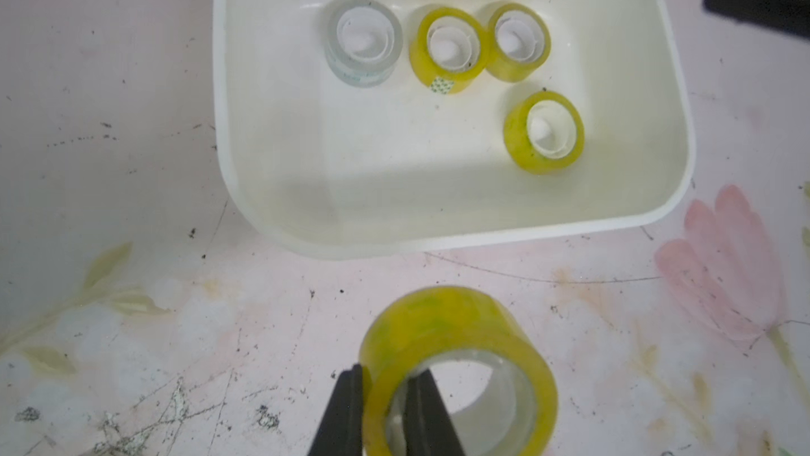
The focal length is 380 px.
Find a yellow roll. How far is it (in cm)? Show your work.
Position in the image: (452, 39)
Endpoints: (419, 78), (476, 21)
Size in the image = sqrt((476 - 419)^2 + (78 - 21)^2) = 81 px
Real size ≈ 5.3 cm
Depth = focal length * real size / size in the image = 380 * 5.3 / 81 = 24.9 cm
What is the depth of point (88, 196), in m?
0.202
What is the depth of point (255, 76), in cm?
22.9
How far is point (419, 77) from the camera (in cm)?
24.8
